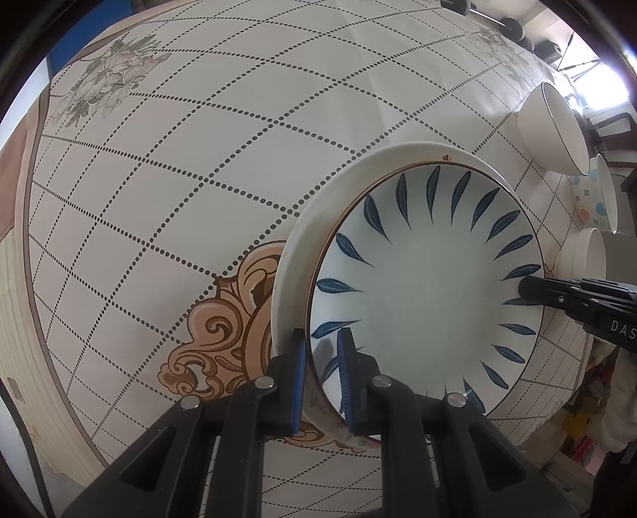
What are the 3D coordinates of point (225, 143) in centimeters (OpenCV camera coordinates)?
(-6.7, -9.0, 14.5)

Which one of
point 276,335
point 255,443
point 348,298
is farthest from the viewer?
point 348,298

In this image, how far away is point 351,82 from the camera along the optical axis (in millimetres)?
151

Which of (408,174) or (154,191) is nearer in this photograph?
(408,174)

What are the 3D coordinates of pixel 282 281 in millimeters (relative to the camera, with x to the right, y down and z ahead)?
(-18, 5, 115)

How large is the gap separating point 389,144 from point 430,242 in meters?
0.079

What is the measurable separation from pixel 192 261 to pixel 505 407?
36.4 cm

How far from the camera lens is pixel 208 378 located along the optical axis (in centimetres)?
15.7

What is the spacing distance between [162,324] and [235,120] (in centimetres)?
15.8

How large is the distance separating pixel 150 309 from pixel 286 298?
0.379ft

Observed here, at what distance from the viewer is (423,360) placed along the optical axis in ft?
0.507

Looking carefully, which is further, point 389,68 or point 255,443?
point 389,68

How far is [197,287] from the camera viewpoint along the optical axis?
152mm

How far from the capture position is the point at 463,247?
0.483 ft

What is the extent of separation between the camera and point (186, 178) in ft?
0.473

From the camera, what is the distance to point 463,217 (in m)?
0.140

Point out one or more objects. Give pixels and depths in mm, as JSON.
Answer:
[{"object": "blue-leaf plate", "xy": [422, 287], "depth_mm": 149}]

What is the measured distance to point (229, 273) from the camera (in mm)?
154
